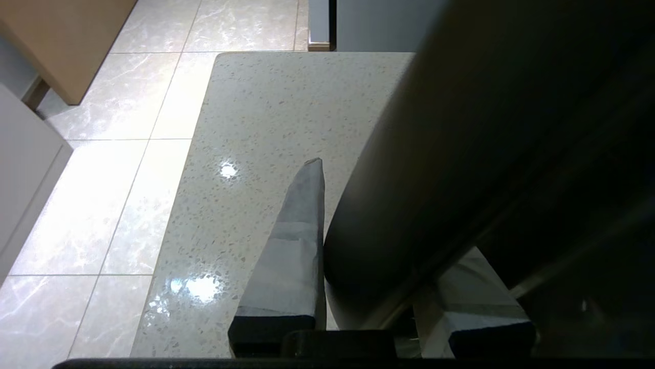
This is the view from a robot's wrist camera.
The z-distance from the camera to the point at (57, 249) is 4 feet.
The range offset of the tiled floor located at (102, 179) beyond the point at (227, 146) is 3 feet.
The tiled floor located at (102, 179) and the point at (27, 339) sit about 2 feet from each other.
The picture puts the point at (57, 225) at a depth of 4 feet.
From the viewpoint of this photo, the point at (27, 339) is 3 feet away.
